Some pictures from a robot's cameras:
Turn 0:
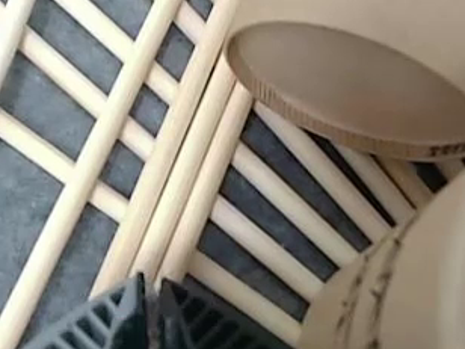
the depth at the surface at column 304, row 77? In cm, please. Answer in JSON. {"value_cm": 13}
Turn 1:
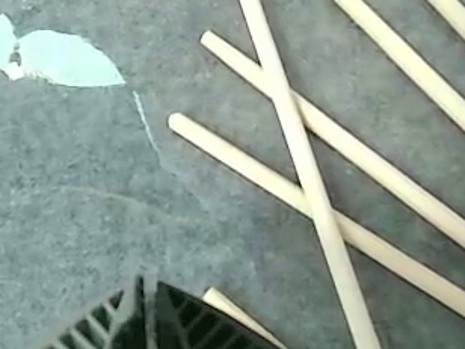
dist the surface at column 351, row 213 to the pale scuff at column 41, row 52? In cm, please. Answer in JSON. {"value_cm": 10}
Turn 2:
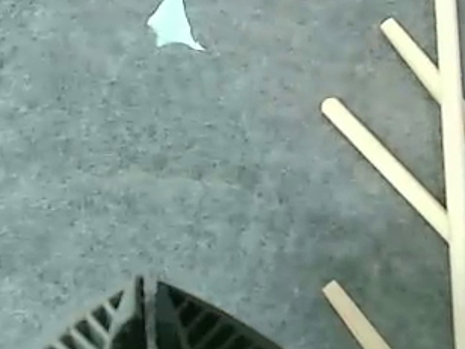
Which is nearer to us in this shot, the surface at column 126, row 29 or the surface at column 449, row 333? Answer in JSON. {"value": "surface at column 449, row 333"}
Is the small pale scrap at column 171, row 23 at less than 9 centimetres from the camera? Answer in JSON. {"value": false}
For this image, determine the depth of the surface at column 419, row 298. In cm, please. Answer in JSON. {"value_cm": 17}
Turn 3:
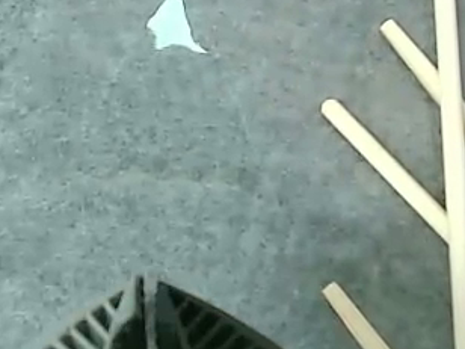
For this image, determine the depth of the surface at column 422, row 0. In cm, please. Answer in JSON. {"value_cm": 19}
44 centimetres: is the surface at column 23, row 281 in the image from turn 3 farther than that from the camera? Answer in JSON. {"value": false}
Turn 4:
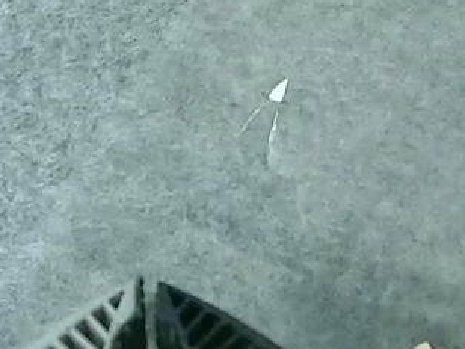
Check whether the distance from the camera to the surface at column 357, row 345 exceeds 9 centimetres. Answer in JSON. {"value": true}
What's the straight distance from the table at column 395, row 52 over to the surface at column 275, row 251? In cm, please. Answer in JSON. {"value_cm": 7}
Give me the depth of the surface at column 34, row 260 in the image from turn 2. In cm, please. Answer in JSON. {"value_cm": 18}
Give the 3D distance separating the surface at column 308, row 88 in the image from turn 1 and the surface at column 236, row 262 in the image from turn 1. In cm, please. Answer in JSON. {"value_cm": 5}
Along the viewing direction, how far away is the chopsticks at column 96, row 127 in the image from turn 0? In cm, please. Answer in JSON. {"value_cm": 15}
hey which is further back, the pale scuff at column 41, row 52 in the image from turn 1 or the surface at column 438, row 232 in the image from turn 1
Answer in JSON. {"value": "pale scuff at column 41, row 52 in the image from turn 1"}
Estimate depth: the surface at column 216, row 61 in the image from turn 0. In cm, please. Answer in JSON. {"value_cm": 16}
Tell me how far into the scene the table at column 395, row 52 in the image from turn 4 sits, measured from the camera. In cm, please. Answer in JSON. {"value_cm": 20}
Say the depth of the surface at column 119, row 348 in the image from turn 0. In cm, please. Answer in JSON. {"value_cm": 10}
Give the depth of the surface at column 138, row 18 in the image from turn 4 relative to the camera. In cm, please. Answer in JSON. {"value_cm": 21}
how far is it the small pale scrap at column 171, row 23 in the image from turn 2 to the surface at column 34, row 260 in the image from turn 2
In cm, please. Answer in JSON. {"value_cm": 8}
